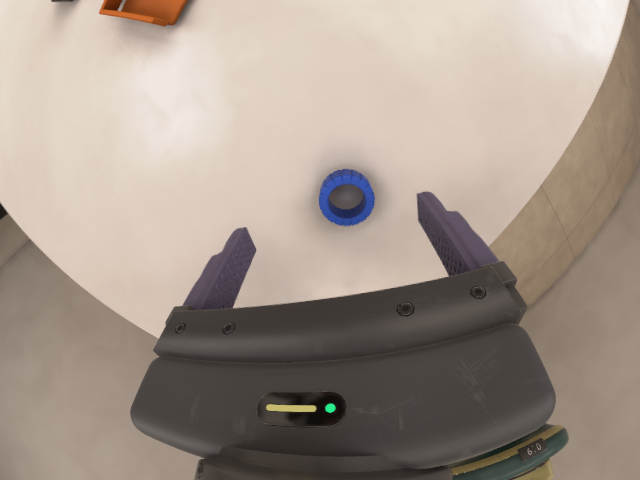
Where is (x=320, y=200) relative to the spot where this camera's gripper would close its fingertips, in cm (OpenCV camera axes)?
(-0.7, -1.8, 2.6)

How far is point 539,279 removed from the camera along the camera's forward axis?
3.976 feet

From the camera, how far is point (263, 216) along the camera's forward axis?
208 millimetres

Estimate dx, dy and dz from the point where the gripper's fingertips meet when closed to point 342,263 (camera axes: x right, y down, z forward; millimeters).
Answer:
(15, 34, 80)

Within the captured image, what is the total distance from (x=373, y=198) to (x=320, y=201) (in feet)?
0.130

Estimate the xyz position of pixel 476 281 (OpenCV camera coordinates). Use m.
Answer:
(0.043, 0.011, 0.056)

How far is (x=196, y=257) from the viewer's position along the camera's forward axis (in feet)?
0.783

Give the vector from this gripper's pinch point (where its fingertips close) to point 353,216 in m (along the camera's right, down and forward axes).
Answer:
(0.019, -0.007, 0.033)

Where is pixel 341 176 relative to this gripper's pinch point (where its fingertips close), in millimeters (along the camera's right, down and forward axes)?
(8, -34, 16)

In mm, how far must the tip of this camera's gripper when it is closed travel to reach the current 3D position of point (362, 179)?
43

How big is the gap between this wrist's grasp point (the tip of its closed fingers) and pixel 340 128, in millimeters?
72

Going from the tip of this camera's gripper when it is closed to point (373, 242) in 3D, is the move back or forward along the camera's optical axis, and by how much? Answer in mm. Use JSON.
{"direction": "forward", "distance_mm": 65}

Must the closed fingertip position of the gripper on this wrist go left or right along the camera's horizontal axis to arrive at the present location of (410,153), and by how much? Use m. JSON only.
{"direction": "right", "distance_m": 0.063}

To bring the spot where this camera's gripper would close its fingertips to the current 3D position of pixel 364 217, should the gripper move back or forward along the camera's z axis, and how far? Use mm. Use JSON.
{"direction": "forward", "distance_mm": 32}

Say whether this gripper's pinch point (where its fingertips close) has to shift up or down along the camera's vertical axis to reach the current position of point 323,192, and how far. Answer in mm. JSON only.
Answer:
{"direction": "up", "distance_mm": 24}

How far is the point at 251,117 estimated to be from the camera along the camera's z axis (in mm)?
161

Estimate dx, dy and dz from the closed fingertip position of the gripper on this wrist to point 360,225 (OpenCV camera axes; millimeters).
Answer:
(28, -2, 56)

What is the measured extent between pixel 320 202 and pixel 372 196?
3.9cm

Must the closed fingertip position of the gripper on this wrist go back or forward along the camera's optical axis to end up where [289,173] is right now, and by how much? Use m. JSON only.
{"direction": "forward", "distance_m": 0.033}

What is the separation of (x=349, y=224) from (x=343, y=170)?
0.138 feet
